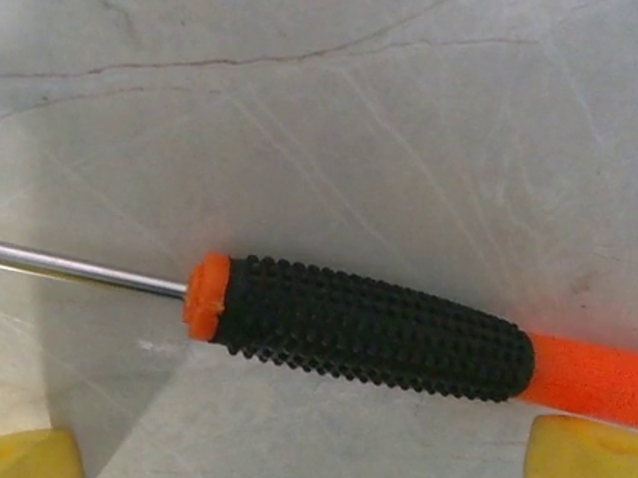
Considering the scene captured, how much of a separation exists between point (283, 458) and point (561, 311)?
0.162 feet

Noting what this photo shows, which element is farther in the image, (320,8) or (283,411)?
(283,411)

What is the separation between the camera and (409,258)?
8.5 centimetres

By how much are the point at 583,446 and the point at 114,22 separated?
78 millimetres

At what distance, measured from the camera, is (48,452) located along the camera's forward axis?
3.24 inches

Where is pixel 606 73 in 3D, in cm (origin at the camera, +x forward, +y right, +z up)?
(7.8, 3.7, 2.1)

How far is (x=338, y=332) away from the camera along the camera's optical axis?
7.5 centimetres

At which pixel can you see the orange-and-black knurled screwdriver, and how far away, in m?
(366, 329), 0.077 m

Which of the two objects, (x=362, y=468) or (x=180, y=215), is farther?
(x=362, y=468)

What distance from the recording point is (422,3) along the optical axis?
70 millimetres

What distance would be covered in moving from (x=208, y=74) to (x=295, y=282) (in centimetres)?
2.7

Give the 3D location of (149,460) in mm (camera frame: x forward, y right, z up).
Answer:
(94, -27, -35)

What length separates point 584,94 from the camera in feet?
0.257

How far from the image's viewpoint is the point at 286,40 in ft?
0.229

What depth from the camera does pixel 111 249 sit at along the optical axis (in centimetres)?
7.8

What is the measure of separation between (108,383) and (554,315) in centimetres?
6.7

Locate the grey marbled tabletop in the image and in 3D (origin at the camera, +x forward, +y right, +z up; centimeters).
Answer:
[274, 3], at (6.8, -0.5, 2.7)

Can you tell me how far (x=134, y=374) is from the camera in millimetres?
87
